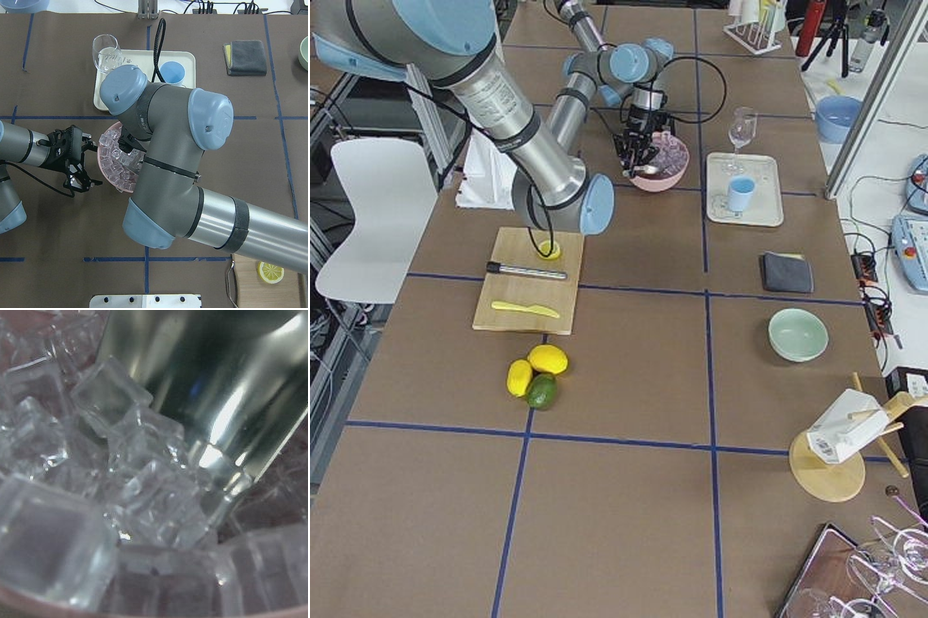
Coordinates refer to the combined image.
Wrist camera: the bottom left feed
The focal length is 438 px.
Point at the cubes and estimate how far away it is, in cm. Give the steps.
Location: (40, 533)
Edge pixels: (21, 592), (62, 492)
Size in pixels = √((62 − 21)² + (592 − 492)²) = 108 px
True size ≈ 2.3 cm
Depth = focal length × true size / size in pixels = 438 × 2.3 / 108 = 9.3 cm
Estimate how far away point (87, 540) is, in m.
0.097
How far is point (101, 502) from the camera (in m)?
0.132
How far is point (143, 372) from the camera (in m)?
0.176
